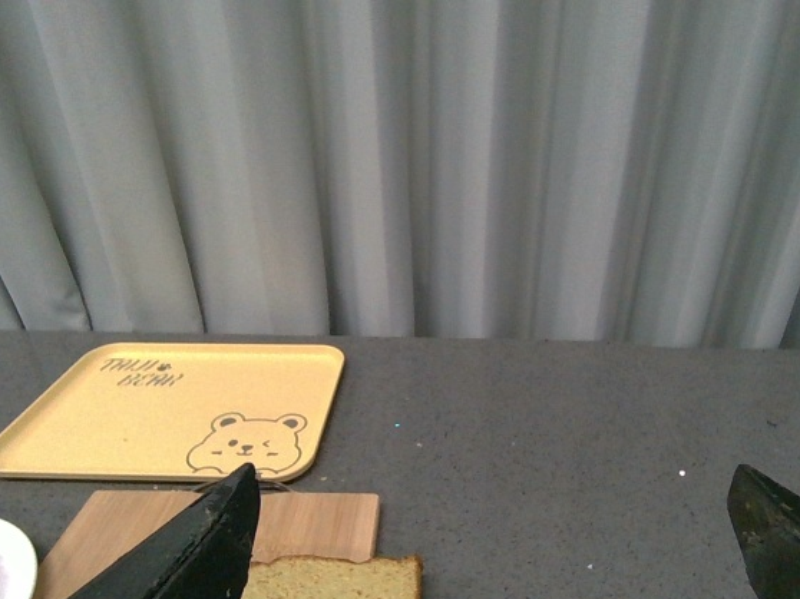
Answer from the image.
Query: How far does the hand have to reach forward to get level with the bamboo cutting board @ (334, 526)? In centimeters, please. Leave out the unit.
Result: 23.6
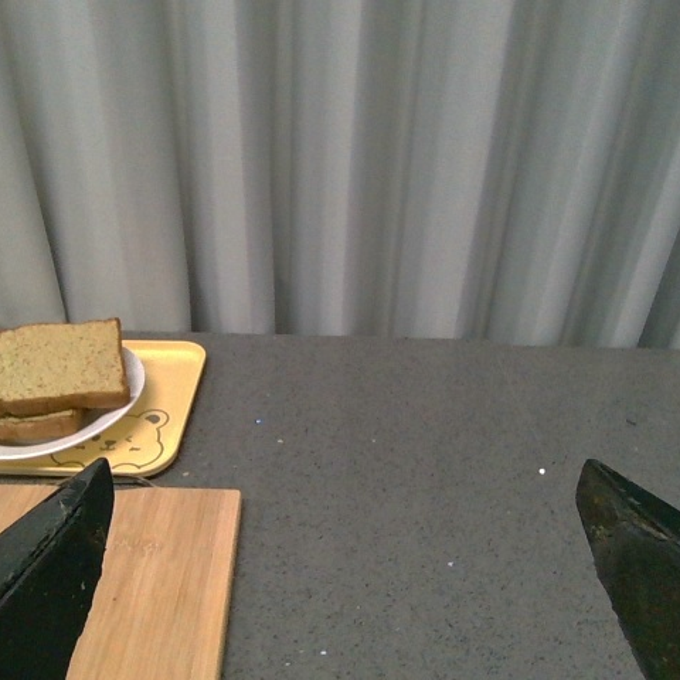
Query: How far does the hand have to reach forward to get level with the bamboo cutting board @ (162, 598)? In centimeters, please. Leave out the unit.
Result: 16.2
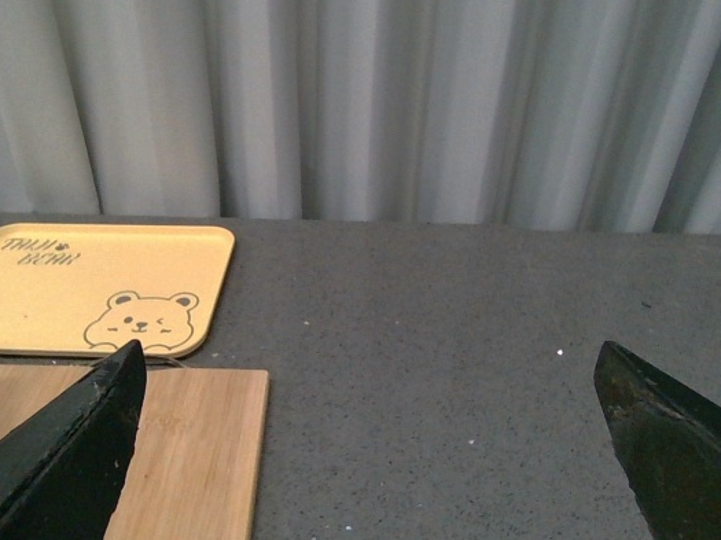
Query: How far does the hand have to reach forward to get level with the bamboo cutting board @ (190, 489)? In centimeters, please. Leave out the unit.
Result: 15.4
